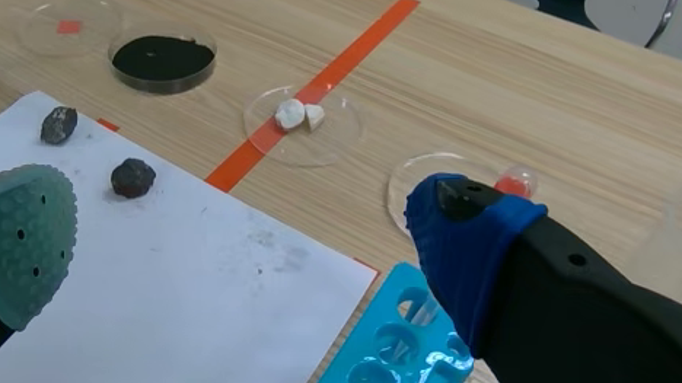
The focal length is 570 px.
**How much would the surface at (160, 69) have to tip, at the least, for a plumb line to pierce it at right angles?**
2 degrees

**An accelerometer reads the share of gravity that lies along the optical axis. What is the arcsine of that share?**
48 degrees

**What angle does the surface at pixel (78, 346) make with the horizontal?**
0 degrees

